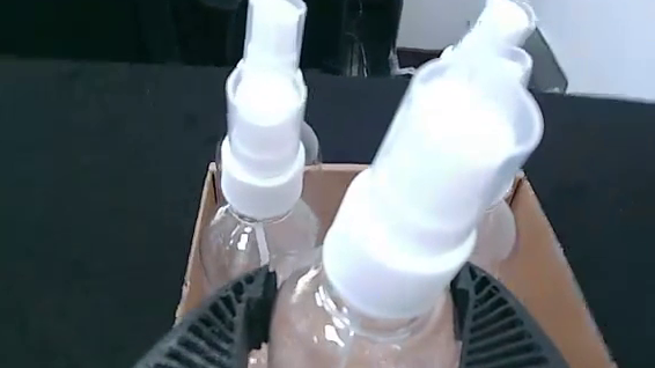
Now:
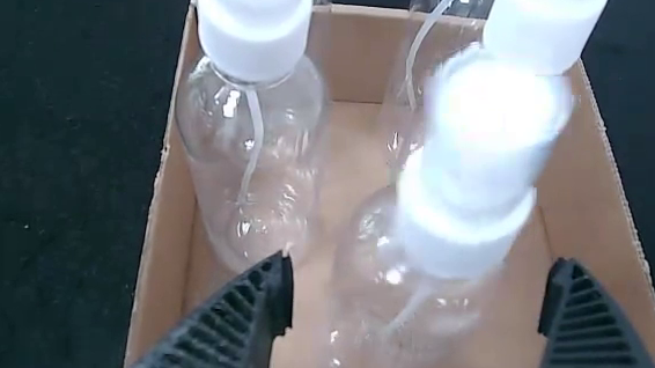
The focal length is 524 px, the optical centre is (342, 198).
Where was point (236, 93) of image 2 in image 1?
[248, 229]
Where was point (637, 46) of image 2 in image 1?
[587, 181]
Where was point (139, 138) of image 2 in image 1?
[158, 283]
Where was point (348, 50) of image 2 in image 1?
[339, 197]
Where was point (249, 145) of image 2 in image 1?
hidden
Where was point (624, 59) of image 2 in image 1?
[578, 192]
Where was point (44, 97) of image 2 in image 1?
[76, 253]
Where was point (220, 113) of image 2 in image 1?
[235, 247]
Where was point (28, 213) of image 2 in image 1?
[56, 356]
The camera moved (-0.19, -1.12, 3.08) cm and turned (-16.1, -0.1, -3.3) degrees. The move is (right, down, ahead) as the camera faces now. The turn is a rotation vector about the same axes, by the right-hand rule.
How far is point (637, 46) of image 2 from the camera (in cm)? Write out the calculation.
In image 1: (587, 181)
Lens distortion: small
Without the rotation = (587, 181) rotated by (16.1, 0.1, 3.3) degrees = (605, 43)
Disparity in x = 605 - 637 = -32 px
Pixels from centre = 605 - 342 = 263 px
Depth = (focal length * move right - pixels from centre * move ahead) / disparity = (524 * (-0.19) - 263 * 3.08) / (-32) = (-99.56 - 810.04) / (-32) = -909.6 / (-32) = 28.4 cm
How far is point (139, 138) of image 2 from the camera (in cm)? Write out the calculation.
In image 1: (158, 283)
Lens distortion: small
Without the rotation = (158, 283) rotated by (16.1, 0.1, 3.3) degrees = (159, 124)
Disparity in x = 159 - 139 = 20 px
Pixels from centre = 159 - 342 = -183 px
Depth = (focal length * move right - pixels from centre * move ahead) / disparity = (524 * (-0.19) - (-183) * 3.08) / 20 = (-99.56 - (-563.64)) / 20 = 464.08 / 20 = 23.2 cm
